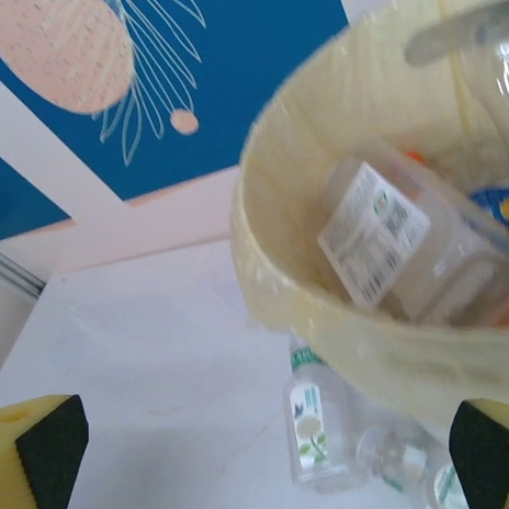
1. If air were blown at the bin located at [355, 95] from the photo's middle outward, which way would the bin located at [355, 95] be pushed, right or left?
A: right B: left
A
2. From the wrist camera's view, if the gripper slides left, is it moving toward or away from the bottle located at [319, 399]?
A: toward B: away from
B
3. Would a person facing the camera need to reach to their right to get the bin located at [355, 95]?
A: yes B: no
B
